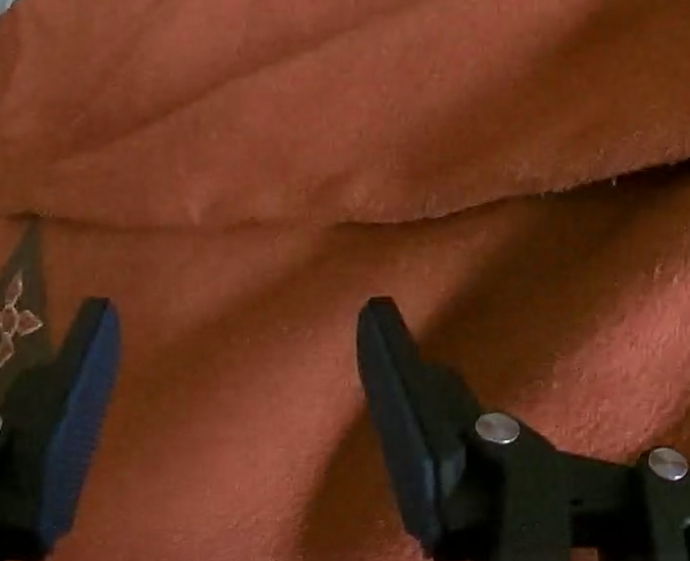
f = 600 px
**What is the depth value of the rust-orange sweater at (x=438, y=119) (cm)?**
Looks like 17.7 centimetres.

**i need the depth for the spot at (x=141, y=371)
(in cm)**
Depth: 22.3 centimetres.

**From this vantage point, how far off is the spot at (x=293, y=291) (cm)?**
It's 19.7 centimetres away.

**Under 10 centimetres from the camera, the spot at (x=237, y=432)?**
No

**In this picture, how far from the camera is the spot at (x=678, y=94) (cm)?**
Roughly 13.2 centimetres from the viewpoint.

**Tell me if the spot at (x=475, y=95) is farther away than the spot at (x=86, y=402).**
Yes

**Between the rust-orange sweater at (x=438, y=119) and the spot at (x=293, y=291), how far is it (cm)?**
They're about 7.2 centimetres apart.

